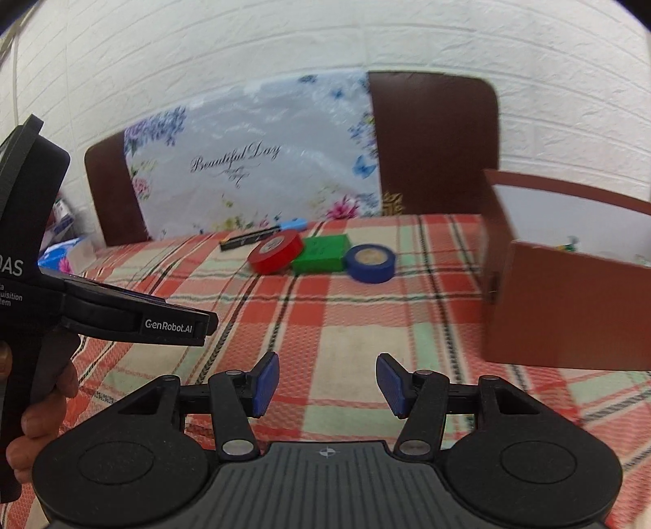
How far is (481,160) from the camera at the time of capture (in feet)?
1.35

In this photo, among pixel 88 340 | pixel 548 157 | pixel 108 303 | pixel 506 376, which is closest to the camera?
pixel 108 303

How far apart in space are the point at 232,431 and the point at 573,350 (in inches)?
9.22

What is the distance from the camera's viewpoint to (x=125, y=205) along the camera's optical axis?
518 mm

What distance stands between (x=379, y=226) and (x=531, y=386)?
308mm

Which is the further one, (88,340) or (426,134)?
(426,134)

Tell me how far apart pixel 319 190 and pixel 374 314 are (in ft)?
0.91

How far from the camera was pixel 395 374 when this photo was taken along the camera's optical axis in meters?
0.11

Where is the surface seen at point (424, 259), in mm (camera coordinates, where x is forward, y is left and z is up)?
(343, -111, 33)

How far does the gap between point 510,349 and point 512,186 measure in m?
0.19

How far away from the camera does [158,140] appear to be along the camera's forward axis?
443 mm

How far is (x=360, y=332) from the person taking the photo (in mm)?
254

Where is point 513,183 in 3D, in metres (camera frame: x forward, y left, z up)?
(0.272, -0.201, 0.114)

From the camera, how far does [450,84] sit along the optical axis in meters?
0.36

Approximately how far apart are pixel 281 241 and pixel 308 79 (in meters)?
0.27

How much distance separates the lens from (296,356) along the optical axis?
23.6 centimetres

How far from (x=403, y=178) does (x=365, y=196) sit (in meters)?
0.07

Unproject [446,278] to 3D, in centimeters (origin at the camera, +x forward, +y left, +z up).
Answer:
(30.4, -12.4, 0.9)

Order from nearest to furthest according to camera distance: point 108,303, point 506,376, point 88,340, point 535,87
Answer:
point 108,303
point 506,376
point 88,340
point 535,87

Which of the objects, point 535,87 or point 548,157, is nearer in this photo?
point 535,87

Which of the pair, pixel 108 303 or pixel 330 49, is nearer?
pixel 108 303

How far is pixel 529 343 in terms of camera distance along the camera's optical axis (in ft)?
0.60

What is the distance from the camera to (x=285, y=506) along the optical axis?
0.133 feet
